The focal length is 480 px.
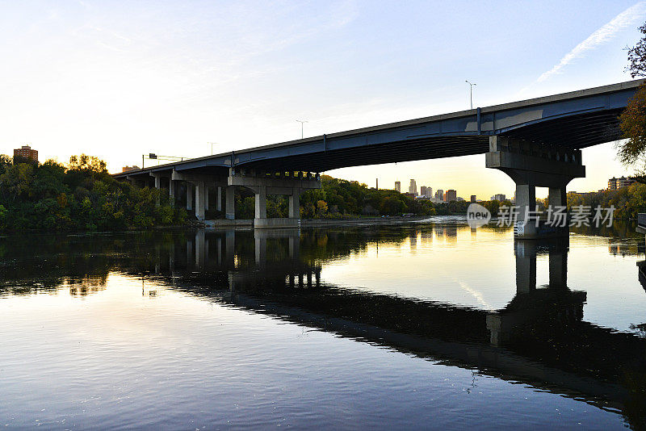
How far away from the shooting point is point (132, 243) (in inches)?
2052

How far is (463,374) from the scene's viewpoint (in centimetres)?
966

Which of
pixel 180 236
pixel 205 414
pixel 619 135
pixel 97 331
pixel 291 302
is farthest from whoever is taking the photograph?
pixel 180 236

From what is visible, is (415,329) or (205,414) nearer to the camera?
(205,414)

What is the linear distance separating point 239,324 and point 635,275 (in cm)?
2116

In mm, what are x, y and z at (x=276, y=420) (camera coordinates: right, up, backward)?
(-727, -3205, -7500)

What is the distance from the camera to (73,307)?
16.5m

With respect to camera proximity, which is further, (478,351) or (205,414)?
(478,351)

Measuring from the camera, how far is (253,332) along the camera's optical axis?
13.1 m

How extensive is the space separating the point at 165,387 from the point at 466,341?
7.36m

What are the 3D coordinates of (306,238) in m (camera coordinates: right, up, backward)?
(-2.12, -2.95, -61.44)

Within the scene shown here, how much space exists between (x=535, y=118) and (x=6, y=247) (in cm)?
5249

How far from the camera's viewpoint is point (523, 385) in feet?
29.9

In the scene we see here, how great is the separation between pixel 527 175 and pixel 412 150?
18.5 meters

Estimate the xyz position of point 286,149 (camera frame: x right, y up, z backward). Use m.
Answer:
(-5.99, 10.73, -78.06)

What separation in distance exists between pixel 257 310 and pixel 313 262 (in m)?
15.8

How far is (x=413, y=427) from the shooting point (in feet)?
23.7

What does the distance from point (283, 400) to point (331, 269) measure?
2017cm

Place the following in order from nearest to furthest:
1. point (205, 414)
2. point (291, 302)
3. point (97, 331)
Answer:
1. point (205, 414)
2. point (97, 331)
3. point (291, 302)

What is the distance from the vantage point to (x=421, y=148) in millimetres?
66938

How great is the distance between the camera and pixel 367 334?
12992mm

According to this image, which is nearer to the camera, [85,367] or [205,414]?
[205,414]

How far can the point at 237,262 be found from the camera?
31812 millimetres
